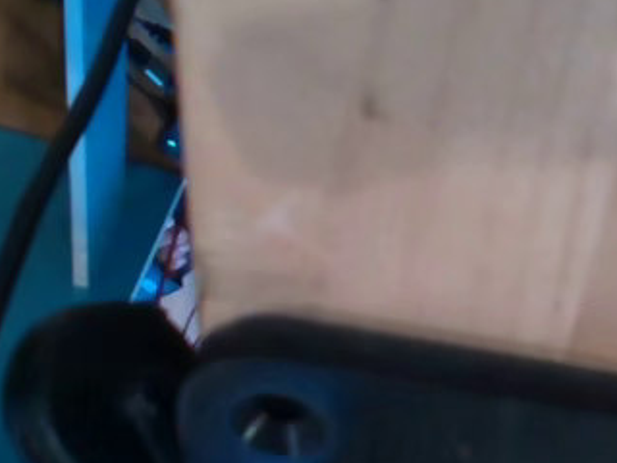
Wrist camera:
From this vantage point, how far off is the spot at pixel <569, 99>, in inches? No need to be exact. Reply in plain English. Depth: 4 inches.
Of the spot at pixel <126, 375> and the spot at pixel <562, 413>, which is a longer way from the camera? Reply in plain English. Probably the spot at pixel <126, 375>.
Report the depth value at the spot at pixel <473, 80>. In inches, please. No need to be exact. Reply in plain English. Maybe 4 inches.
